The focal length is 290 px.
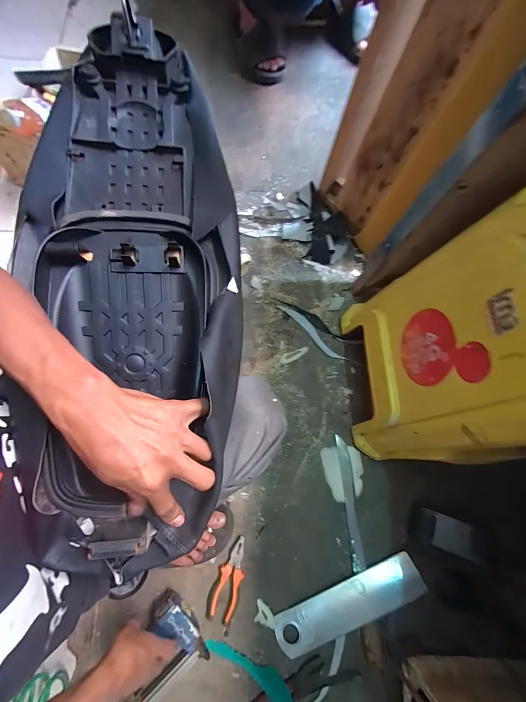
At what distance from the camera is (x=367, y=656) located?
541mm

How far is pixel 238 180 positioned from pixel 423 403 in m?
0.751

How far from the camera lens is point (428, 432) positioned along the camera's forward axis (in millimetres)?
478

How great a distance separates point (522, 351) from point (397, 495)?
1.474ft

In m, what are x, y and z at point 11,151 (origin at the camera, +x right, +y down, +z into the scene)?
(-0.587, -0.458, 0.668)

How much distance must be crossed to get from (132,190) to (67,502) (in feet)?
1.338

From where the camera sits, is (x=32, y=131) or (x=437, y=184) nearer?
(x=437, y=184)

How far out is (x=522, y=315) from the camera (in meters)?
0.338

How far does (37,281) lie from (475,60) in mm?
667

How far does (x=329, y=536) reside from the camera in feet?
2.001

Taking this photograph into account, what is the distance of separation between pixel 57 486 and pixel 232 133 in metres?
0.972

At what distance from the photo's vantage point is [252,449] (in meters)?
0.395

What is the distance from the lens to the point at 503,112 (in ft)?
1.275

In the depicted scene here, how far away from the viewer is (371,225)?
2.478 ft

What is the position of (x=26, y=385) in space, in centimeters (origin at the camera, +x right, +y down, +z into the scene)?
(-20.4, 3.0, 23.6)

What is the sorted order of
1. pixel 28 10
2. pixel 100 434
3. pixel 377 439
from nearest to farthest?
1. pixel 100 434
2. pixel 377 439
3. pixel 28 10

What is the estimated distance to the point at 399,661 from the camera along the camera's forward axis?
0.512 m

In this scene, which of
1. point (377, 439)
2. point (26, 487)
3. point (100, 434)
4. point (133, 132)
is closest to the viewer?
point (100, 434)

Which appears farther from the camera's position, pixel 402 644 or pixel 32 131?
pixel 32 131

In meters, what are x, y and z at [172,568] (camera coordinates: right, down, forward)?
(-0.194, 0.460, 0.577)

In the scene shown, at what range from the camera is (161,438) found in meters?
0.255

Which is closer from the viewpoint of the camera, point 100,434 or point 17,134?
point 100,434

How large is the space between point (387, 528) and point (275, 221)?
0.788 m
